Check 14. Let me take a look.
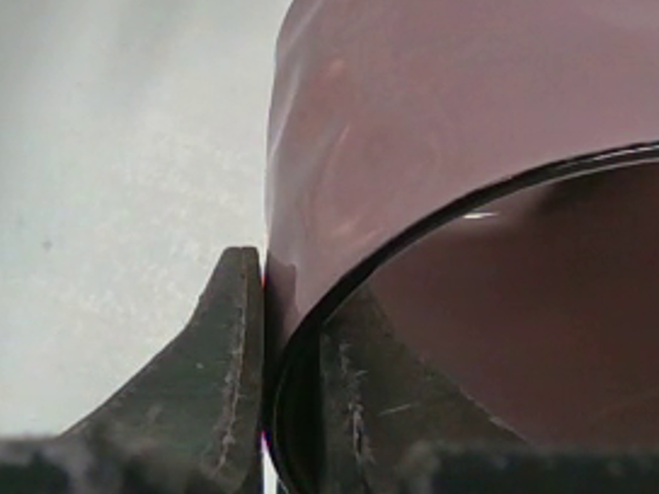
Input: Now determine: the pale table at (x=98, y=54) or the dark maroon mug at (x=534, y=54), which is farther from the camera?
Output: the pale table
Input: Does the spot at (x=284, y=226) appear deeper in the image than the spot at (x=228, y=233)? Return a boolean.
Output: false
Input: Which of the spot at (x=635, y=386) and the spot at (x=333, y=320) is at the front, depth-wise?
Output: the spot at (x=333, y=320)
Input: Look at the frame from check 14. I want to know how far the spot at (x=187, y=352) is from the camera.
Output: about 10.1 cm
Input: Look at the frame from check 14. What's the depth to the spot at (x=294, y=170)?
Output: about 13.1 cm
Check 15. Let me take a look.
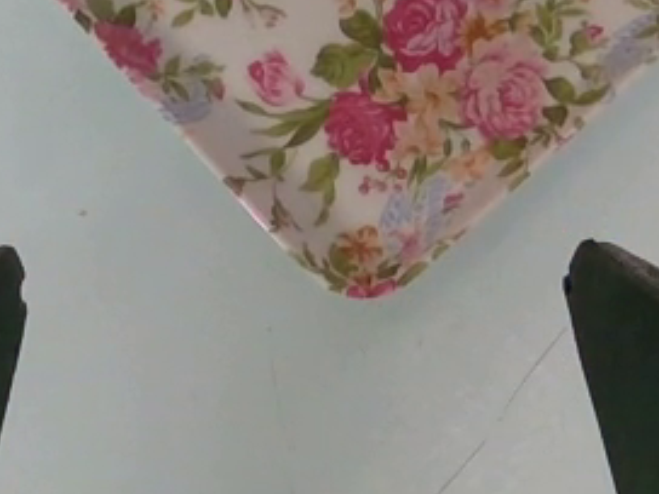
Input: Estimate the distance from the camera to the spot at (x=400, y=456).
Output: about 33.3 cm
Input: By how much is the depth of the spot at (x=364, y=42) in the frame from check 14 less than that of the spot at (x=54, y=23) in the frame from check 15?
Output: 18.8 cm
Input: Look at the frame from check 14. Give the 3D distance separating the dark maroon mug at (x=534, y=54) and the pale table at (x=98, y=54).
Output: about 26.5 cm
